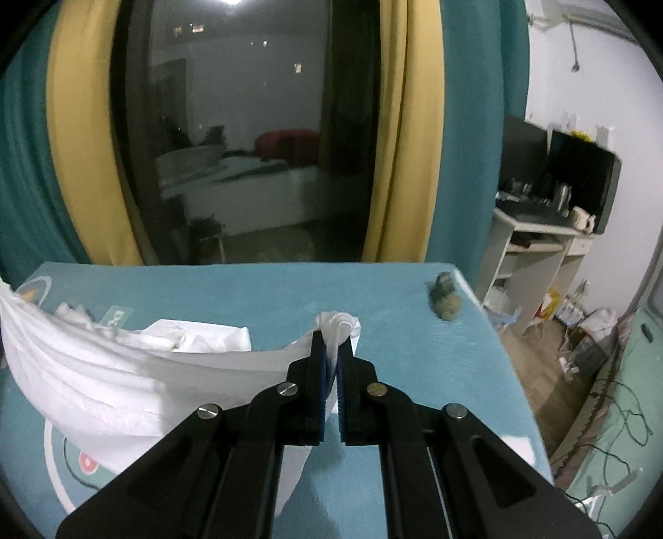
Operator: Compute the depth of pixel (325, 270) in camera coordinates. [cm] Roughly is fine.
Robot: 40
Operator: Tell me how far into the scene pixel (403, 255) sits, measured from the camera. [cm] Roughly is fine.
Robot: 73
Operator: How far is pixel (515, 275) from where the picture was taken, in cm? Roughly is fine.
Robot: 111
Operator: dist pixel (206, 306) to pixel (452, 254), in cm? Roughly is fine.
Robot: 74
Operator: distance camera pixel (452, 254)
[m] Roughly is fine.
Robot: 0.77
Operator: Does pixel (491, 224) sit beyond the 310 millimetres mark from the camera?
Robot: Yes.
